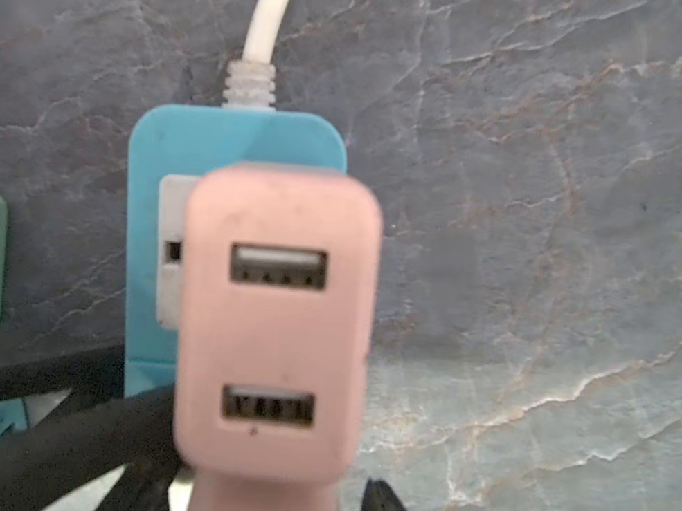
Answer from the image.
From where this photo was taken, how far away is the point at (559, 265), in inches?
5.7
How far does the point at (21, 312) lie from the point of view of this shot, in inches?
5.1
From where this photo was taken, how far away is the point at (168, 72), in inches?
4.8
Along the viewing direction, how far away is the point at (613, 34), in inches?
5.4
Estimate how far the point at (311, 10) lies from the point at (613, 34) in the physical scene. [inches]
3.1
